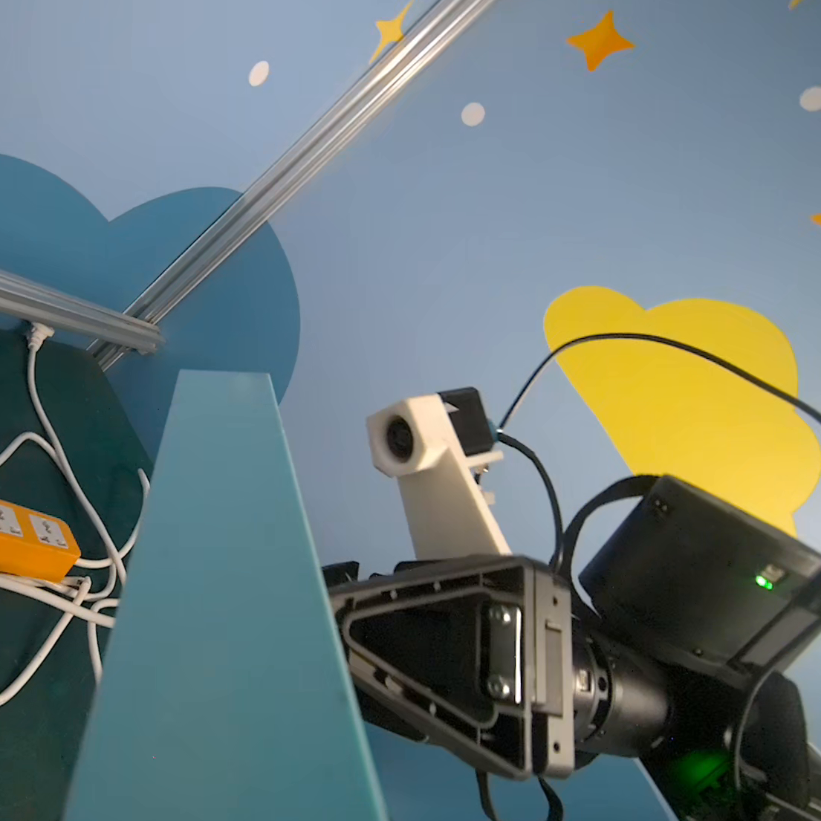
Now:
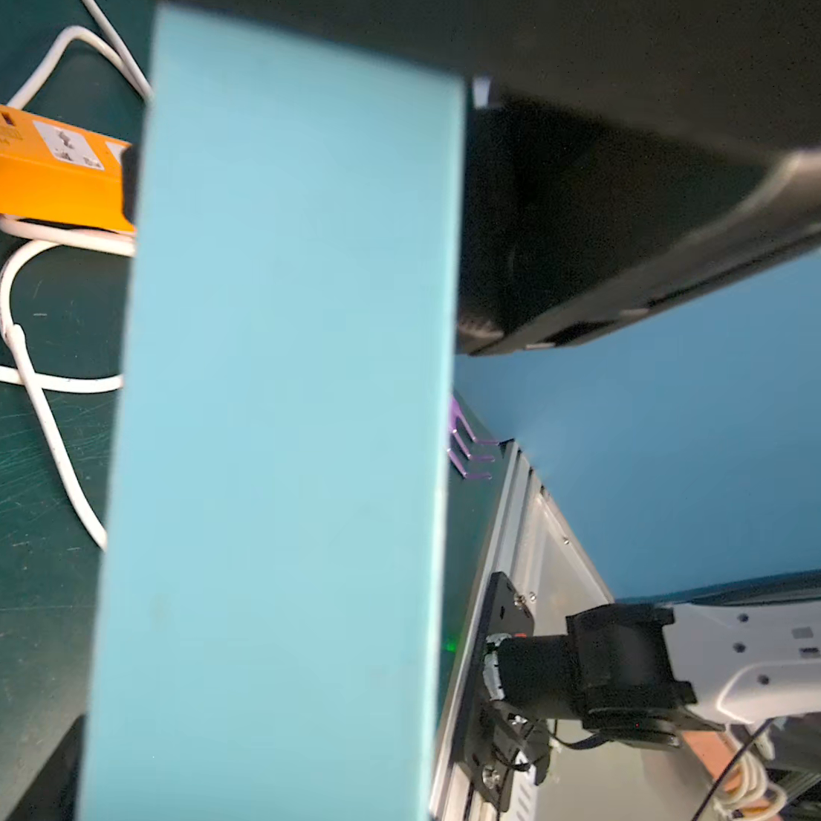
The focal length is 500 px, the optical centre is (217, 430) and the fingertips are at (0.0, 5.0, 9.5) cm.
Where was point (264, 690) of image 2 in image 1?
out of view
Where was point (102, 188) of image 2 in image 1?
[18, 548]
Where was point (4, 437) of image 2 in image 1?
out of view
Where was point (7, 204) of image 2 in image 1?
out of view
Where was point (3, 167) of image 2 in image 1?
out of view
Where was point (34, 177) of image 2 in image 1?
out of view
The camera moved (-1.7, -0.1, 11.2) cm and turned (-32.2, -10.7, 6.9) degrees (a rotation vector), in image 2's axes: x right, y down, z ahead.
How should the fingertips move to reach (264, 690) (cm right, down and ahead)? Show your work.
Same point in image 1: out of view, so can't triangulate
Depth ~ 5.6 cm
Right of the camera ~ 0.5 cm
Down from the camera ~ 2.7 cm
From the fingertips = (right, down, depth) - fingertips = (0.5, 2.7, 5.6) - (0.0, 5.0, 9.5) = (0.5, -2.3, -3.9) cm
Between the fingers? no
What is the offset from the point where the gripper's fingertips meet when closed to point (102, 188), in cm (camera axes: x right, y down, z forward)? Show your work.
Same point in image 1: (18, 548)
Lens distortion: small, but non-square pixels can throw off triangulation
Depth ~ 28.3 cm
Right of the camera ~ -6.6 cm
Down from the camera ~ -12.9 cm
From the fingertips = (right, down, depth) - fingertips = (-6.6, -12.9, 28.3) - (0.0, 5.0, 9.5) = (-6.6, -17.9, 18.8) cm
Between the fingers? no
